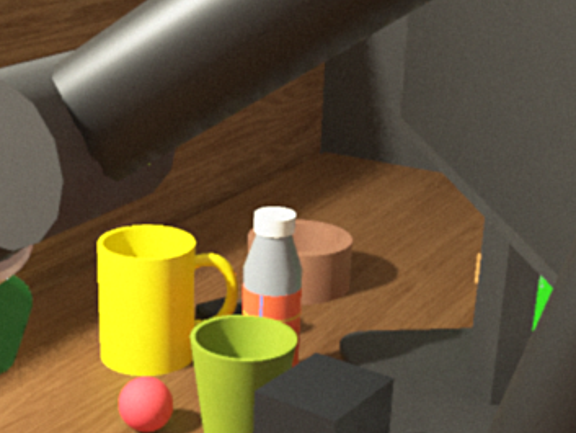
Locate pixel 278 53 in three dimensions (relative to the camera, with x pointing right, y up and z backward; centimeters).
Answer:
(-0.3, 5.1, -35.7)

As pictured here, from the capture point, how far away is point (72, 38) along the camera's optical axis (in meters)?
1.025

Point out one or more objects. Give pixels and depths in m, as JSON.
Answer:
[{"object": "ball", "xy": [146, 404], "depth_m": 0.785}, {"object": "cup", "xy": [237, 376], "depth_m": 0.747}, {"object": "mug", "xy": [152, 298], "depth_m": 0.867}]

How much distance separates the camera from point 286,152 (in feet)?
4.715

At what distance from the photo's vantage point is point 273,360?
2.456 feet

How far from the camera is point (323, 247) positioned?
1.100m

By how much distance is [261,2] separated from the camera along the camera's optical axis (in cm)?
34.8

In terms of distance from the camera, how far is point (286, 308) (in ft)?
2.771

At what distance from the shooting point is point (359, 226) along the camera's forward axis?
1.244m

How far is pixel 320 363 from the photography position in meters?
0.732
